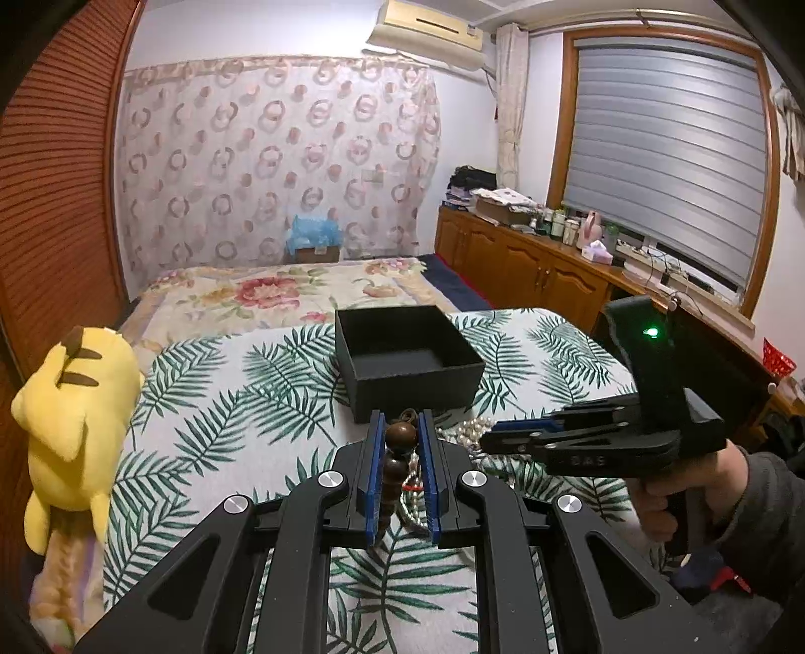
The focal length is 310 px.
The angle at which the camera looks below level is 30 degrees.
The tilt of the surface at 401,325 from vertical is 12 degrees.
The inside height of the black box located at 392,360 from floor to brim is 6 centimetres.
